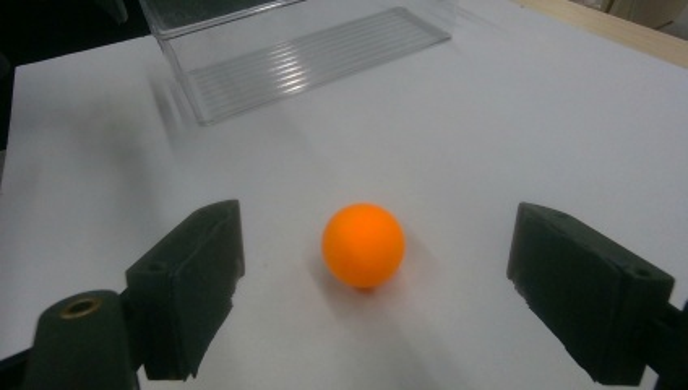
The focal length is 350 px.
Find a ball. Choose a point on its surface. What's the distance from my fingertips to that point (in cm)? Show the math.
Where the fingertips would meet: pixel (371, 215), depth: about 11.2 cm
Ball: pixel (364, 244), depth: about 15.7 cm
Forward = object depth - fingertip depth = 15.7 - 11.2 = 4.5 cm
Right of the fingertips: about 0.0 cm
Down from the fingertips: about 1.6 cm
Distance = sqrt(forward^2 + right^2 + down^2) = sqrt(4.5^2 + 0.0^2 + 1.6^2) = 4.8 cm
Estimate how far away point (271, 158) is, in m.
0.251
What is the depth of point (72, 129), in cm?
29.1
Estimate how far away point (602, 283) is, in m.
0.069
